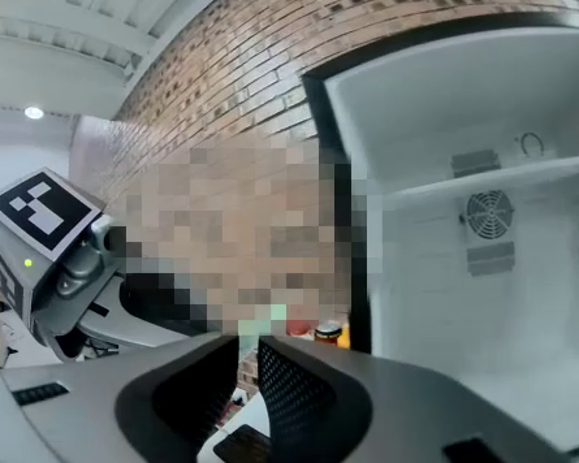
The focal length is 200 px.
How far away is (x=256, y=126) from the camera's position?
2.012 ft

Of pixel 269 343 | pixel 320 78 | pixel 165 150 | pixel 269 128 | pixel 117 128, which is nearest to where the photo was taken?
pixel 269 343

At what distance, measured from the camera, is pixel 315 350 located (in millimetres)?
80

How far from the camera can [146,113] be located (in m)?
0.978

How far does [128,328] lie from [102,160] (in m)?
2.531

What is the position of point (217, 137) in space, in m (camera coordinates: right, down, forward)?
(-0.269, -0.373, 0.692)

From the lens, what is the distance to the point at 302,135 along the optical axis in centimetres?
54.8

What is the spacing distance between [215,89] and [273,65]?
29.1 cm

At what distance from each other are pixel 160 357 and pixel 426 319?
40.6 centimetres

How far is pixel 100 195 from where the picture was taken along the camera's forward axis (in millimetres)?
1539

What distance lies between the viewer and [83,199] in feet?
0.314

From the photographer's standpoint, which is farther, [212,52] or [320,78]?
[212,52]

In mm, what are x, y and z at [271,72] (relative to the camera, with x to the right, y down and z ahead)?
(-42, -552, 575)

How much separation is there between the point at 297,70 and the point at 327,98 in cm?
52.6

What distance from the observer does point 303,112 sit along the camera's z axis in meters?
0.540

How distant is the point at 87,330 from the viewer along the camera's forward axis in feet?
0.228

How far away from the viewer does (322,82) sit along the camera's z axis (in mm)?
174

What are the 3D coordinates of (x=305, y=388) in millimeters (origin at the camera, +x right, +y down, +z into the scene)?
(8, 60, 65)

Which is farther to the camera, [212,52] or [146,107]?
[146,107]

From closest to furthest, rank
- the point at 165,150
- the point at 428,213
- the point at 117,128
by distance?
the point at 428,213, the point at 165,150, the point at 117,128

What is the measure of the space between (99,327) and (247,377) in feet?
2.173

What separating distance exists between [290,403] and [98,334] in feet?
0.363

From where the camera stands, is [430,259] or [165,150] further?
[165,150]
